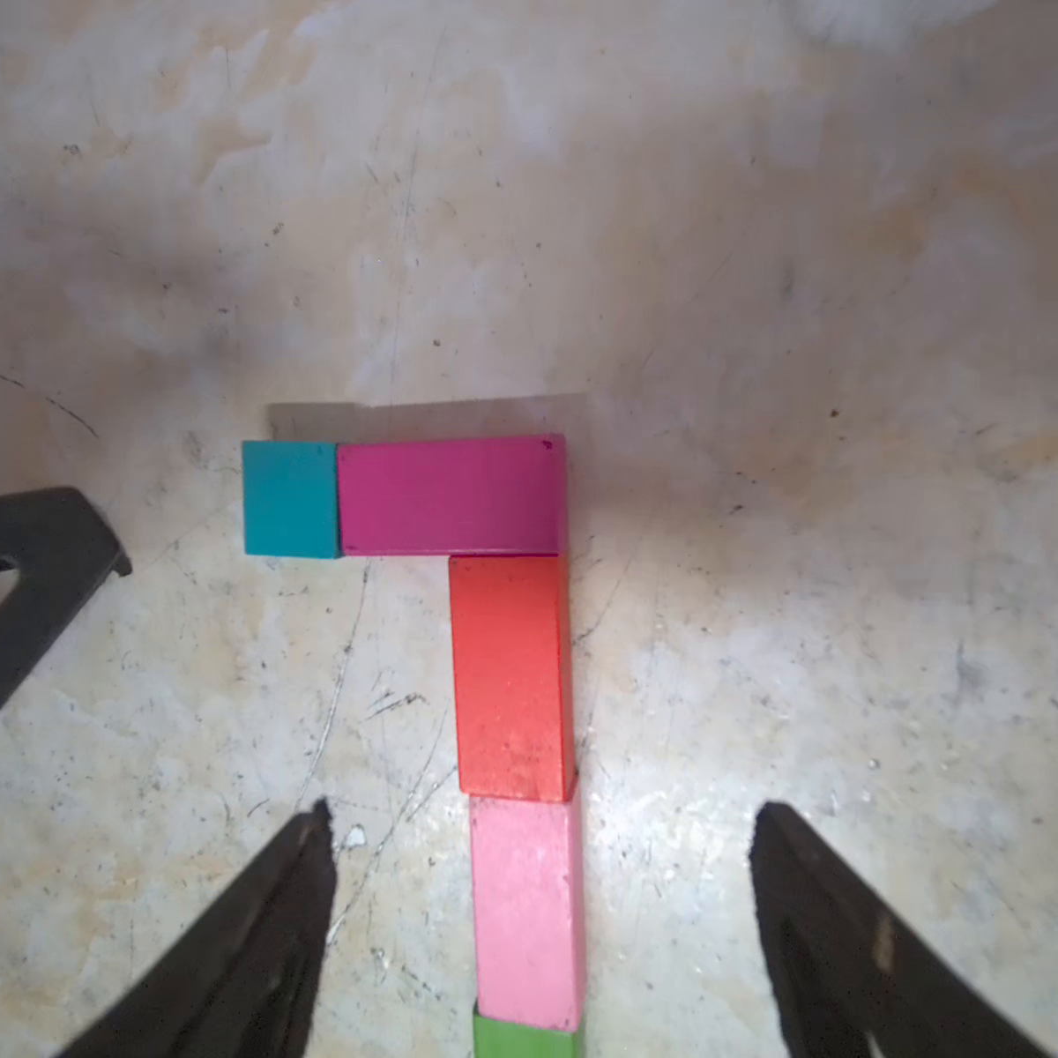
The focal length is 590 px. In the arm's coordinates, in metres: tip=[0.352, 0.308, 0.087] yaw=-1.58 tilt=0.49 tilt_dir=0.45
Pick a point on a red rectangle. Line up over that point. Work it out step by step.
Red rectangle: at (510, 674)
Spot straight below the gripper: (595, 705)
Offset right in the image ≈ -0.021 m
Offset up in the image ≈ 0.011 m
Image right, in the arm's axes = (cos(yaw), sin(yaw)) = (cos(-1.58), sin(-1.58)) = (-0.009, -1.000)
Image up, in the arm's axes = (-sin(yaw), cos(yaw)) = (1.000, -0.009)
Move = offset right × image right + offset up × image up = -0.021 × (-0.009, -1.000) + 0.011 × (1.000, -0.009) = (0.011, 0.021) m
Target = tip + move = (0.352, 0.308) + (0.011, 0.021) = (0.363, 0.329) m
Length of the move = √(0.011² + 0.021²) = 0.024 m
Lined up to begin with (within 0.02 m)? 0.024 ≥ 0.02, so no
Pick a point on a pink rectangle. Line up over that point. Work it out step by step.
Pink rectangle: at (527, 912)
Spot straight below the gripper: (595, 705)
Offset right in the image ≈ -0.018 m
Offset up in the image ≈ -0.053 m
Image right, in the arm's axes = (cos(yaw), sin(yaw)) = (cos(-1.58), sin(-1.58)) = (-0.009, -1.000)
Image up, in the arm's axes = (-sin(yaw), cos(yaw)) = (1.000, -0.009)
Move = offset right × image right + offset up × image up = -0.018 × (-0.009, -1.000) + (-0.053) × (1.000, -0.009) = (-0.053, 0.018) m
Target = tip + move = (0.352, 0.308) + (-0.053, 0.018) = (0.299, 0.326) m
Length of the move = √((-0.053)² + 0.018²) = 0.056 m
Lined up to begin with (within 0.02 m)? 0.056 ≥ 0.02, so no
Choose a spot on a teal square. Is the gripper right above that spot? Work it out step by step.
Teal square: at (289, 500)
Spot straight below the gripper: (595, 705)
Offset right in the image ≈ -0.087 m
Offset up in the image ≈ 0.054 m
Image right, in the arm's axes = (cos(yaw), sin(yaw)) = (cos(-1.58), sin(-1.58)) = (-0.009, -1.000)
Image up, in the arm's axes = (-sin(yaw), cos(yaw)) = (1.000, -0.009)
Move = offset right × image right + offset up × image up = -0.087 × (-0.009, -1.000) + 0.054 × (1.000, -0.009) = (0.055, 0.087) m
Target = tip + move = (0.352, 0.308) + (0.055, 0.087) = (0.407, 0.395) m
Length of the move = √(0.055² + 0.087²) = 0.103 m
Lined up (within 0.02 m)? 0.103 ≥ 0.02, so no
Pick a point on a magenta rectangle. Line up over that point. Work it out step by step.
Magenta rectangle: at (450, 493)
Spot straight below the gripper: (595, 705)
Offset right in the image ≈ -0.038 m
Offset up in the image ≈ 0.057 m
Image right, in the arm's axes = (cos(yaw), sin(yaw)) = (cos(-1.58), sin(-1.58)) = (-0.009, -1.000)
Image up, in the arm's axes = (-sin(yaw), cos(yaw)) = (1.000, -0.009)
Move = offset right × image right + offset up × image up = -0.038 × (-0.009, -1.000) + 0.057 × (1.000, -0.009) = (0.057, 0.037) m
Target = tip + move = (0.352, 0.308) + (0.057, 0.037) = (0.409, 0.345) m
Length of the move = √(0.057² + 0.037²) = 0.068 m
Lined up to begin with (within 0.02 m)? 0.068 ≥ 0.02, so no
